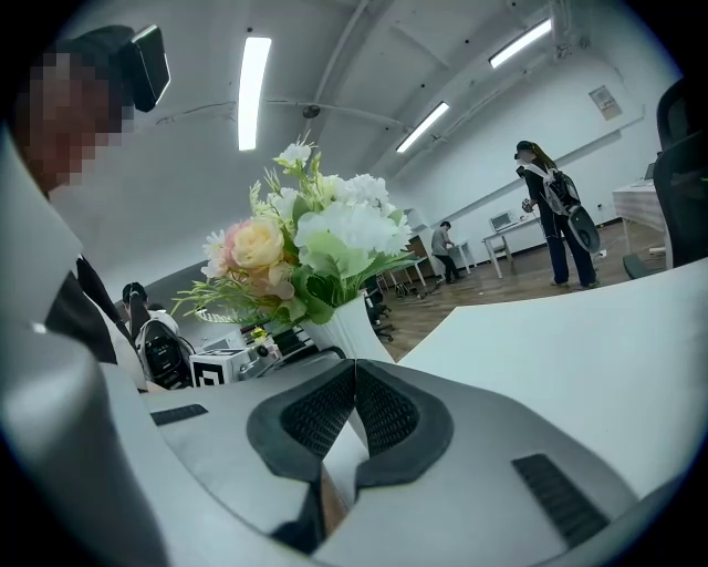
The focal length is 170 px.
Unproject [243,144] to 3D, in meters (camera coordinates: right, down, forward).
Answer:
(-1.074, -1.334, 1.201)

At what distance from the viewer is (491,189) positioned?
2.550m

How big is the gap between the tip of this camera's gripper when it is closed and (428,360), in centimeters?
58.2

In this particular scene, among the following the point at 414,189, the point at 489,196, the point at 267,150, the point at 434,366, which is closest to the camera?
the point at 434,366

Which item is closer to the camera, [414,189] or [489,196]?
[489,196]

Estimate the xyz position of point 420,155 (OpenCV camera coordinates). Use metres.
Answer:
(1.610, -2.907, 3.222)

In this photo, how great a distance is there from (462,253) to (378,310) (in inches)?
98.78

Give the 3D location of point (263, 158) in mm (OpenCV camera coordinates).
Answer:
(-1345, -1827, 2026)

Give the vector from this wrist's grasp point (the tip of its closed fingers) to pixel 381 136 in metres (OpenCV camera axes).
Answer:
(0.524, -2.624, 2.335)

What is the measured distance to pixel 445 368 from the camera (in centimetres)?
46.7

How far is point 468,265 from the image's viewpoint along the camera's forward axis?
354.3 centimetres

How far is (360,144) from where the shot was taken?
2.504 metres

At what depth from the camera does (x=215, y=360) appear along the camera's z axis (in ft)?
0.444

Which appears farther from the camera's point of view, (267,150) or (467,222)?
(467,222)

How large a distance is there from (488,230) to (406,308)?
8.165ft

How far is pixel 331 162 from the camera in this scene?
106.80 inches

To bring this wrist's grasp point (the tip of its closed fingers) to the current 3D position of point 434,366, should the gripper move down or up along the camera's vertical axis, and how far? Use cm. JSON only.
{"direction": "down", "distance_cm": 24.7}

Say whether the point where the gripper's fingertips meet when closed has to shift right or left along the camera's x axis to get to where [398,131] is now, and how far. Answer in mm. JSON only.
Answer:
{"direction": "right", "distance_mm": 855}

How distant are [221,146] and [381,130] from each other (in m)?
2.474

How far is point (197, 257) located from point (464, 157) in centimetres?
516.3

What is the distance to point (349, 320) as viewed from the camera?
170 millimetres

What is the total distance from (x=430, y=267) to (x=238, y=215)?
448.5 cm

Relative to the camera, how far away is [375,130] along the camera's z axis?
7.370 feet

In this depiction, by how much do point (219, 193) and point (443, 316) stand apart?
12.763 feet

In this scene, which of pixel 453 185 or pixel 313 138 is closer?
pixel 313 138

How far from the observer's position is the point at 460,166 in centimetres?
279.4

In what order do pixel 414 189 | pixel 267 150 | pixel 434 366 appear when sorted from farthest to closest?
pixel 414 189 > pixel 267 150 > pixel 434 366
